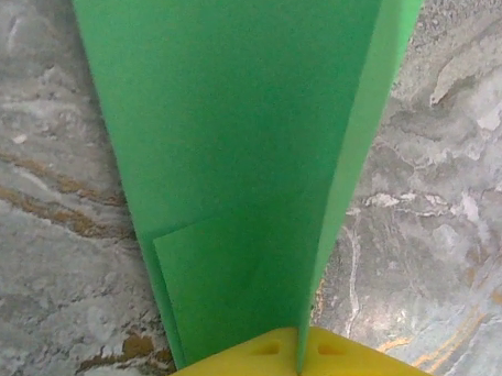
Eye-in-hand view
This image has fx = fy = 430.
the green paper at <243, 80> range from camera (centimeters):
9.6
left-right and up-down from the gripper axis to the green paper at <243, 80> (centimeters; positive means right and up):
-1.2, 5.2
